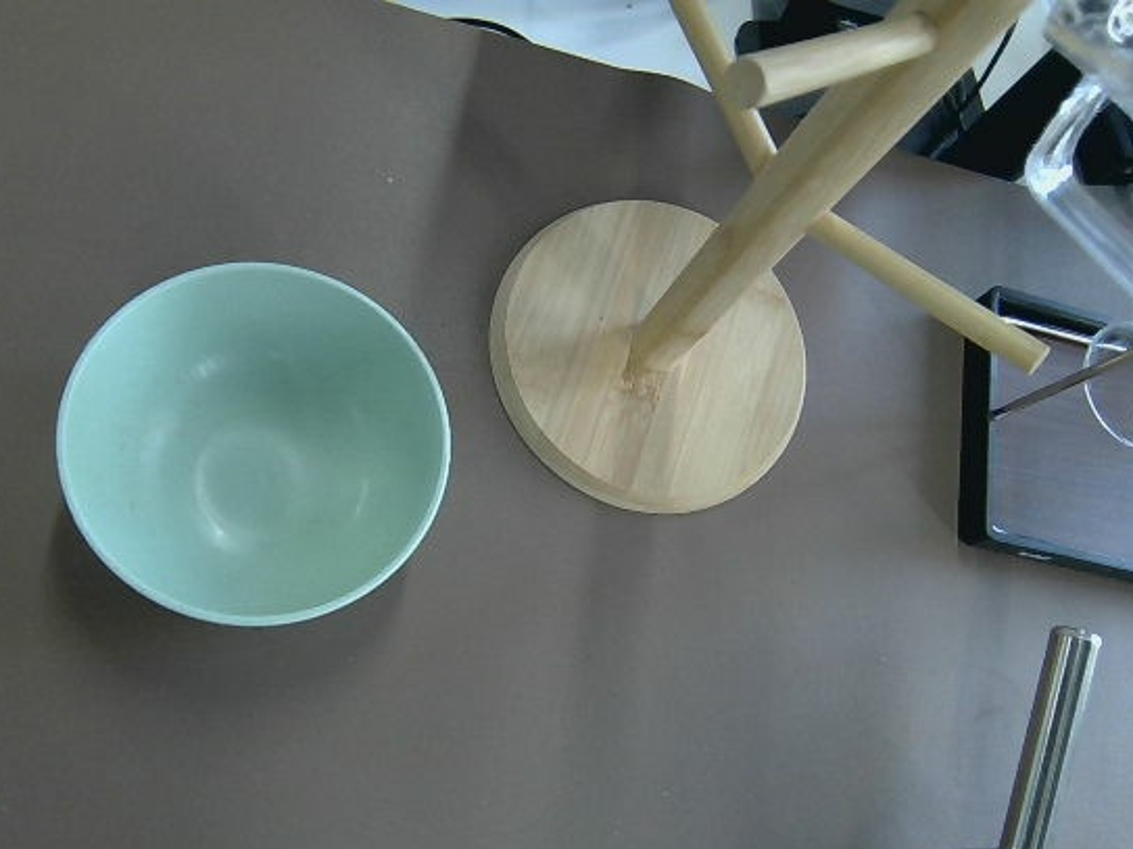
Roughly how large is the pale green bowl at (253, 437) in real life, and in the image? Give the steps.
Physical span: about 13.3 cm
Edges: (57, 444), (449, 444)
Span in the image = 449 - 57 = 392 px
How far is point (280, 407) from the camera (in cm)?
38.6
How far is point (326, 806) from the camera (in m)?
0.37
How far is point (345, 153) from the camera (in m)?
0.44
